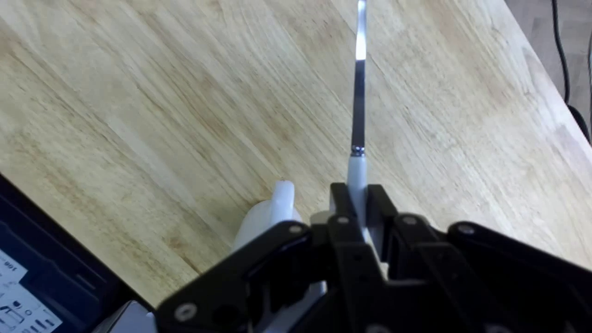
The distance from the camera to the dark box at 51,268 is 61.7 centimeters.
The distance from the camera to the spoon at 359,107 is 16.9 centimeters.
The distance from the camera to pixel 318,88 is 35.5 centimeters.
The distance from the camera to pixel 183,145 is 36.1 centimeters.
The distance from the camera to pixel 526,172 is 39.3 centimeters.
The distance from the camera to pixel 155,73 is 34.2 centimeters.
